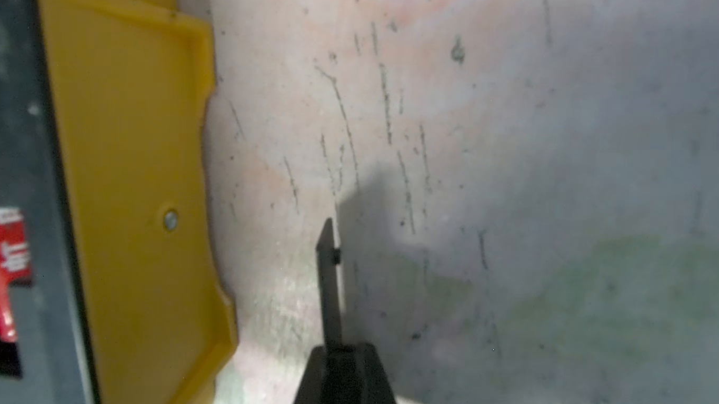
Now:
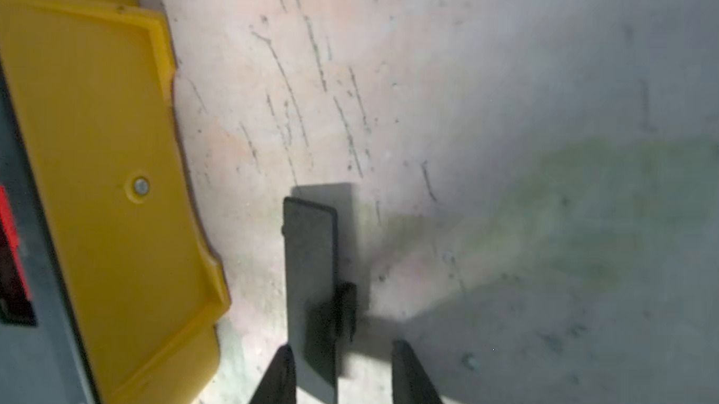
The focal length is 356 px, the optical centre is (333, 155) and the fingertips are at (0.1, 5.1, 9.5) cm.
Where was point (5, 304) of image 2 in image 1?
out of view
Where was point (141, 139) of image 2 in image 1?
[178, 166]
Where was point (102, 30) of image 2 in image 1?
[146, 35]
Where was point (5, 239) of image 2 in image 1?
out of view
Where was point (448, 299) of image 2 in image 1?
[481, 363]
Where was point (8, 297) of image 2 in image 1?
out of view
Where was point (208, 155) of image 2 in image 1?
[237, 185]
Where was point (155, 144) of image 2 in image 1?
[185, 170]
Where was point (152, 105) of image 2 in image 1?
[185, 125]
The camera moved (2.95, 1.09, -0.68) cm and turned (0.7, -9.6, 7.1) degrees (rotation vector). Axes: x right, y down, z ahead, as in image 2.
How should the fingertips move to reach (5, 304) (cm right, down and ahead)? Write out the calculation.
Same point in image 1: out of view, so can't triangulate
Depth ≈ 9.5 cm
Right of the camera ≈ -8.8 cm
Down from the camera ≈ 3.7 cm
Offset = (right, down, depth) − fingertips = (-8.8, 3.7, 9.5) − (0.1, 5.1, 9.5) = (-8.9, -1.4, 0.0) cm
Is that point where the fingertips would close? no
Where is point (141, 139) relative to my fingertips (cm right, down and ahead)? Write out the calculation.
Same point in image 1: (178, 166)
Lens distortion: small
With the camera's turn undone = (178, 166) rotated by (-0.7, 9.6, -7.1) degrees = (247, 184)
Parallax in x = 247 − 141 = 106 px
Pixels from centre = 247 − 333 = -86 px
Depth = (focal length × move right − pixels from centre × move ahead) ÷ parallax = (356 × 2.95 − (-86) × (-0.68)) ÷ 106 = (1050.2 − 58.48) ÷ 106 = 991.72 ÷ 106 = 9.4 cm
Right of the camera = (x − centre x) × depth ÷ focal length = (141 − 333) × 9.4 ÷ 356 = -5.1 cm
Down from the camera = (y − centre y) × depth ÷ focal length = (139 − 155) × 9.4 ÷ 356 = -0.4 cm
Offset = (right, down, depth) − fingertips = (-5.1, -0.4, 9.4) − (0.1, 5.1, 9.5) = (-5.2, -5.5, -0.1) cm
Is that point where the fingertips would close? no
